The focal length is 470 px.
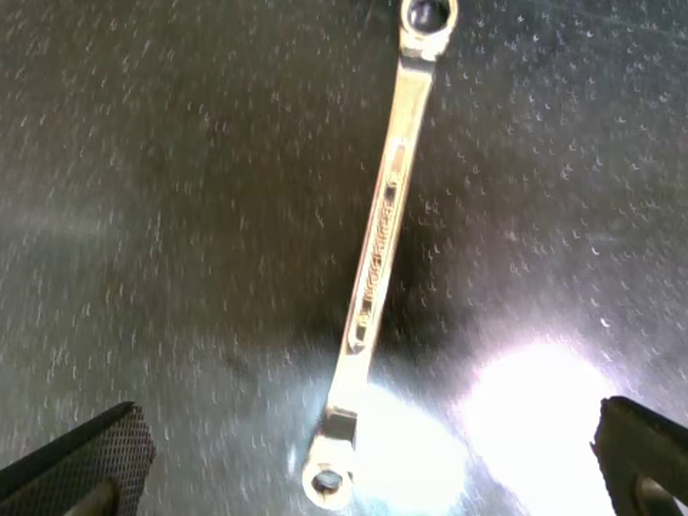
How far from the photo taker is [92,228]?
0.20 metres

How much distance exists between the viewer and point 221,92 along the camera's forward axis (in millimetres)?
193

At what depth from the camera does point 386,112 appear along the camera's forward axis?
0.18m

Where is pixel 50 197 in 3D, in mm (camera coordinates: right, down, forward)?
(-125, -26, 201)

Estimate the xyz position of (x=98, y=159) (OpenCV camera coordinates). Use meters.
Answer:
(-0.104, -0.041, 0.199)

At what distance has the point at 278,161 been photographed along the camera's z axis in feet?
0.62

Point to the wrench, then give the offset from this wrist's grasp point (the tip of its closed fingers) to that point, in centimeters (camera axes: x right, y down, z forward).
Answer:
(381, 245), offset (1.1, -4.1, 8.6)

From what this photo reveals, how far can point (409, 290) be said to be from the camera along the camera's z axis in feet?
0.60

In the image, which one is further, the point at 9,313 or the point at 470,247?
the point at 9,313

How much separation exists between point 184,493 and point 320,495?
59 mm

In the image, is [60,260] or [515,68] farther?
[60,260]

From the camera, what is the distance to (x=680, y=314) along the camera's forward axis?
172 millimetres

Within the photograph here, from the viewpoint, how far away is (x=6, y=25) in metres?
0.20

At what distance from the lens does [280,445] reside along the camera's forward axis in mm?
189

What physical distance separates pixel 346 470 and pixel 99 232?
14.1cm

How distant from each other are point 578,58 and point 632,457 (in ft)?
0.51

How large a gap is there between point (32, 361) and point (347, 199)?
15.1 centimetres
